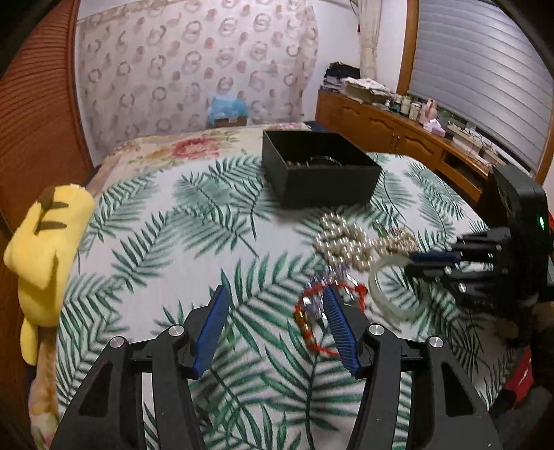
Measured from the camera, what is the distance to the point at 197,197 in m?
0.26

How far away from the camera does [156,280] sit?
0.557ft

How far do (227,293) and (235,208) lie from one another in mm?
146

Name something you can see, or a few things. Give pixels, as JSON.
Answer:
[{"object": "red bracelet", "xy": [308, 332]}]

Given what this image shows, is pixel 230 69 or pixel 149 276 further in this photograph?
pixel 230 69

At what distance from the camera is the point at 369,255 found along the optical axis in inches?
7.99

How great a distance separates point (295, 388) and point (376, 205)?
0.25 m

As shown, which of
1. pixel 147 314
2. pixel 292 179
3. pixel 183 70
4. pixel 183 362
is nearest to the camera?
pixel 183 362

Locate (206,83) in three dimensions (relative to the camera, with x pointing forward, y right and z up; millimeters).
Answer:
(1520, -645, 1407)

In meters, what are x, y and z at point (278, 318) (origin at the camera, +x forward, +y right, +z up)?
(0.158, 0.001, -0.065)

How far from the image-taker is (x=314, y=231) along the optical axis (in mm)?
229

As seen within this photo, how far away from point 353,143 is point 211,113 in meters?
1.90

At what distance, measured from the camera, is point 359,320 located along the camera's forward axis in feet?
0.28

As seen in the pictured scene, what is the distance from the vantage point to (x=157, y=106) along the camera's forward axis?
1.46 metres

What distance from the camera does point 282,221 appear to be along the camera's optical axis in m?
0.24

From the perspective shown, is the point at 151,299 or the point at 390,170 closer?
the point at 151,299

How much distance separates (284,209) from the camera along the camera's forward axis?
0.25 meters

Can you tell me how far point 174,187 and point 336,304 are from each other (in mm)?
266
